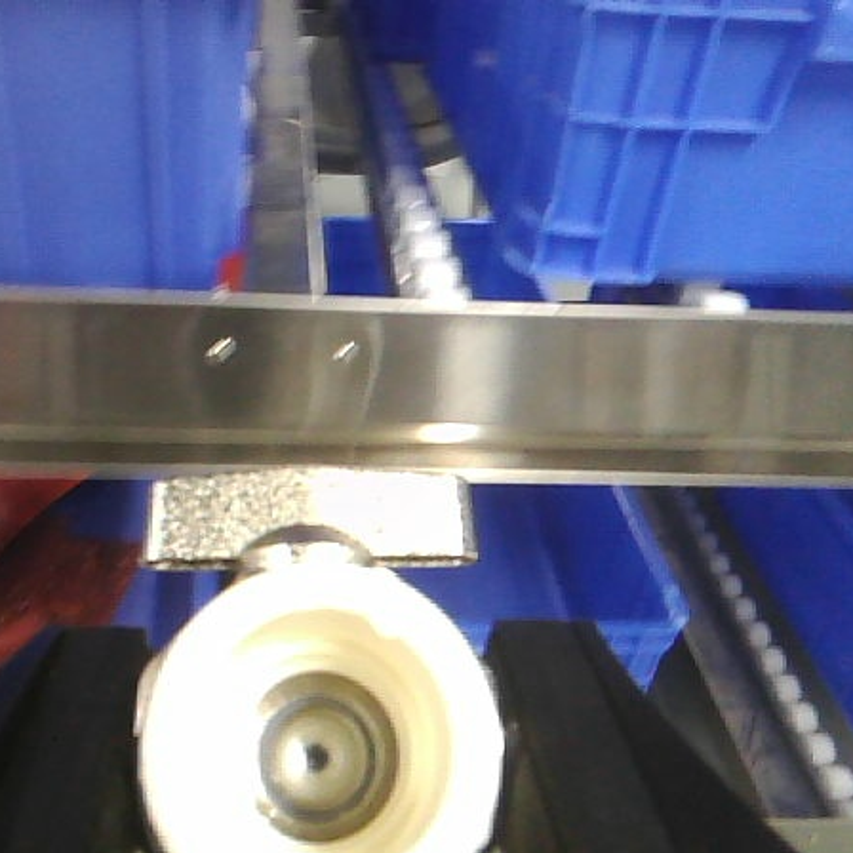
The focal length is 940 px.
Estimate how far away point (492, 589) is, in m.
0.963
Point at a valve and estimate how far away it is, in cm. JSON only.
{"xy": [214, 711], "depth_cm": 9.7}
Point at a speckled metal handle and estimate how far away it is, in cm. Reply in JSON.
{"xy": [307, 520], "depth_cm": 10.4}
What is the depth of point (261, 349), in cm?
40.6
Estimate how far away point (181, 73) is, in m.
0.355
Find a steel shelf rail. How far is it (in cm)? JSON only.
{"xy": [324, 372], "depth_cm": 41.4}
